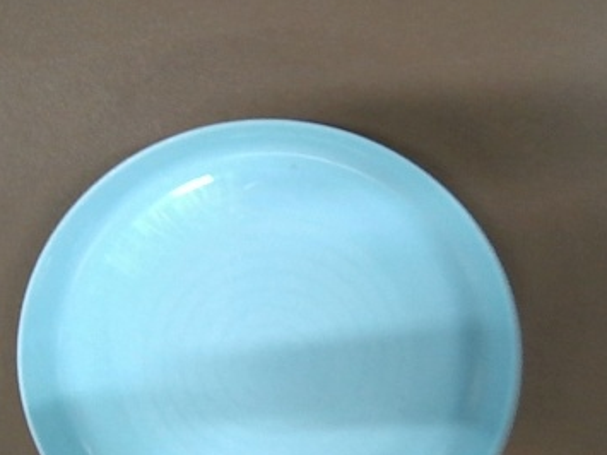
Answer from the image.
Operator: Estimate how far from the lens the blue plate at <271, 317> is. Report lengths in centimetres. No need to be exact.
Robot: 25
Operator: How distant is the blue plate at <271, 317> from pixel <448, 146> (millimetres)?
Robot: 92
